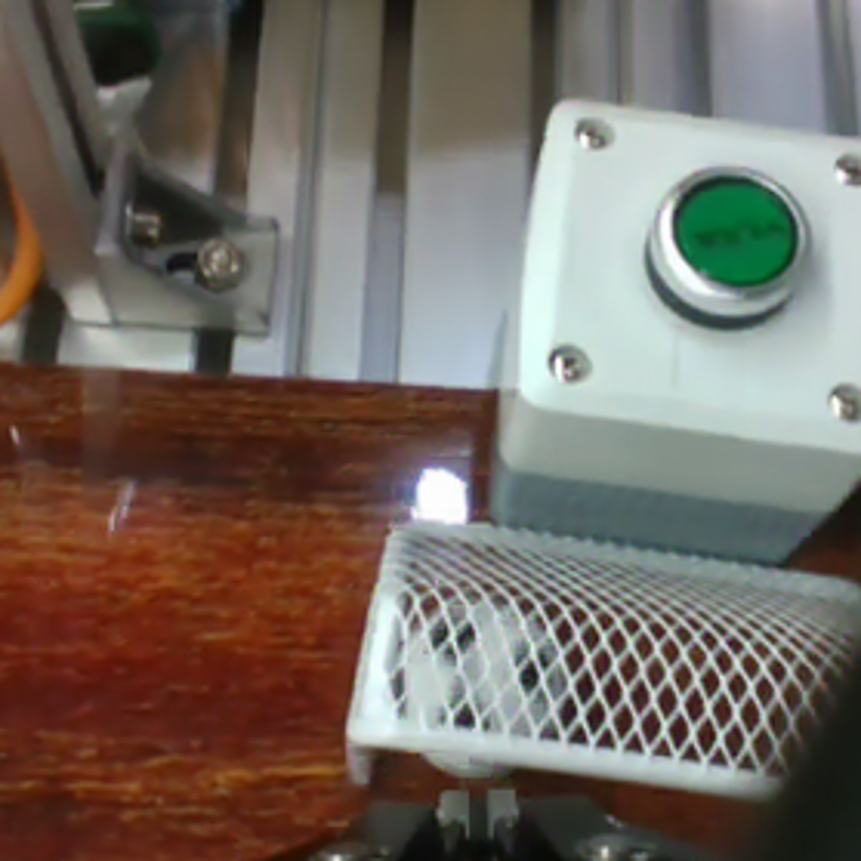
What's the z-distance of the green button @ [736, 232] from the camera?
about 25.6 cm
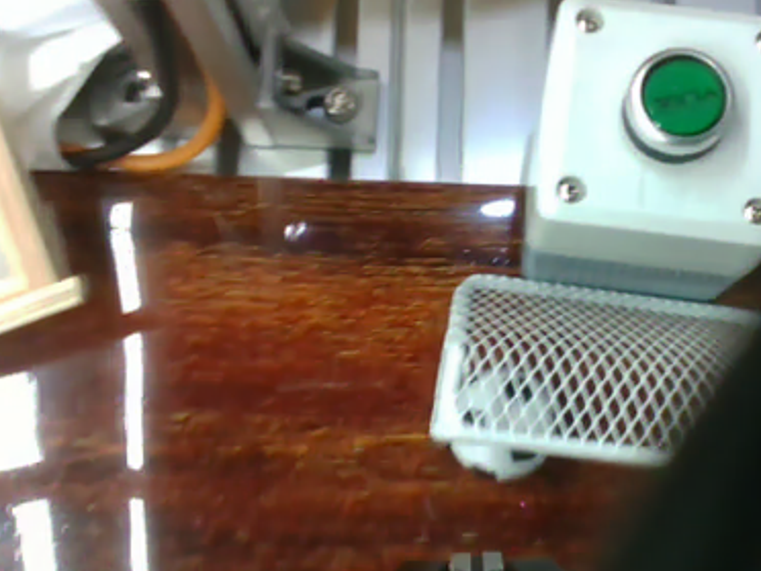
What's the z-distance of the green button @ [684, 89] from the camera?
about 25.3 cm
